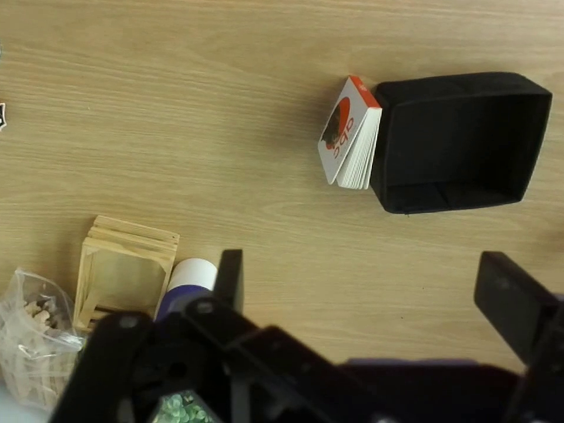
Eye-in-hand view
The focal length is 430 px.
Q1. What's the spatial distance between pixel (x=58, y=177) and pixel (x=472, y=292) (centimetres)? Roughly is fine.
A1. 62 centimetres

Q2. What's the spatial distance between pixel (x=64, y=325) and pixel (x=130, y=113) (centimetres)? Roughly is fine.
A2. 34 centimetres

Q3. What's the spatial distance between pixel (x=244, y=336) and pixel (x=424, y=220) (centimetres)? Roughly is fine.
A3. 54 centimetres

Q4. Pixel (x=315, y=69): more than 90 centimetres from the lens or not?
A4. no

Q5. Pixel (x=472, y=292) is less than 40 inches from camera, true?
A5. yes

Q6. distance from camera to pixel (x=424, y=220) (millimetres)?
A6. 600 millimetres

